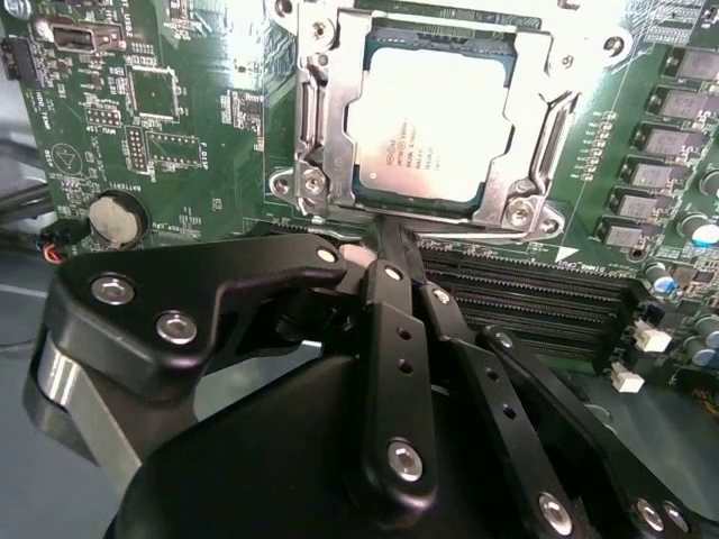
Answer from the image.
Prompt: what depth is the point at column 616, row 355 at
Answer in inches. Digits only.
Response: 6.4

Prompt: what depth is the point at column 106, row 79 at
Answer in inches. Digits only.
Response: 6.0

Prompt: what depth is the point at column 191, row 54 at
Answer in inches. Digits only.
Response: 5.6

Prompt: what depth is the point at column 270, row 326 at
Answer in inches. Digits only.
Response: 4.1

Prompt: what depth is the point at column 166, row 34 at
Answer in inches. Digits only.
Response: 5.6

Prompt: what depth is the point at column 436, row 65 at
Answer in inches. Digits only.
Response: 5.0

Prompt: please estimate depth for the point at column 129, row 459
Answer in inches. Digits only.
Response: 2.4

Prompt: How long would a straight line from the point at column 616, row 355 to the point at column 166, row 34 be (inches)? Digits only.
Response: 7.5

